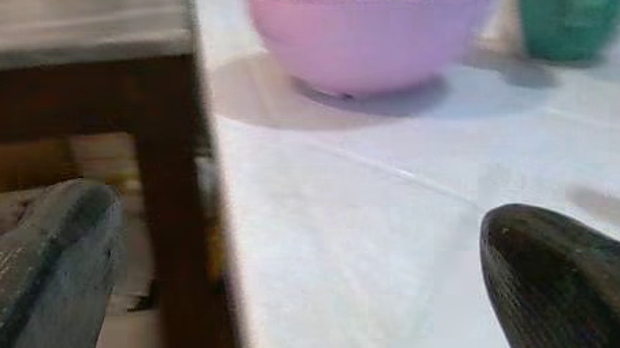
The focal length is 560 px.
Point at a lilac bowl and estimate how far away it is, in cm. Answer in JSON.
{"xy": [371, 19], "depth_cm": 25.7}
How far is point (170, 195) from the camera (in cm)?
55.5
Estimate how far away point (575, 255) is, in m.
0.07
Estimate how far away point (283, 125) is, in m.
0.29
